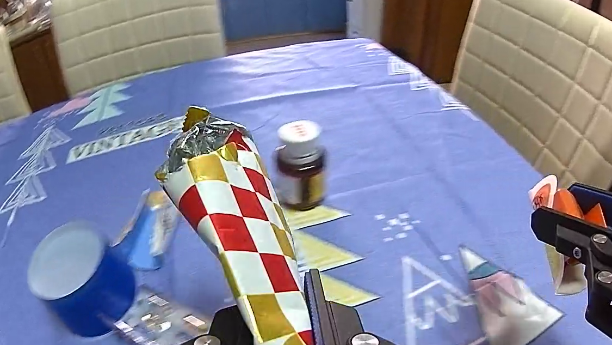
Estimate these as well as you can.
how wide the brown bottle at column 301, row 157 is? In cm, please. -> around 3.9 cm
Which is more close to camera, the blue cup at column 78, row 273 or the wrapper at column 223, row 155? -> the wrapper
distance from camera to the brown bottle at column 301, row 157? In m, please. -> around 0.259 m
